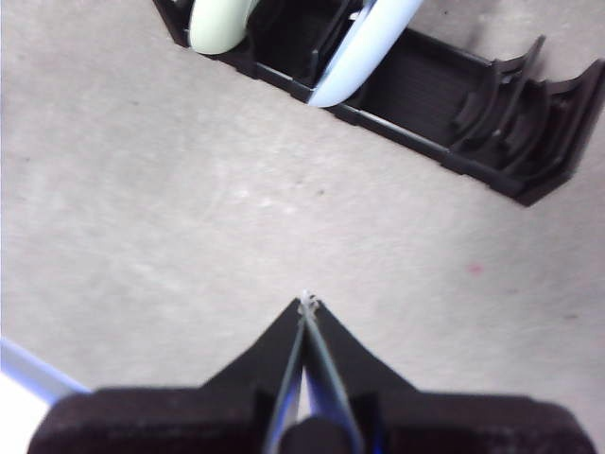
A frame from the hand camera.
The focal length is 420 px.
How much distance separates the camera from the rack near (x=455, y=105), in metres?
roughly 0.430 m

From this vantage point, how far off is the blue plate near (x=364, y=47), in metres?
roughly 0.293 m

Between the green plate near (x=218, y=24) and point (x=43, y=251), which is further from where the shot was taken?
point (x=43, y=251)

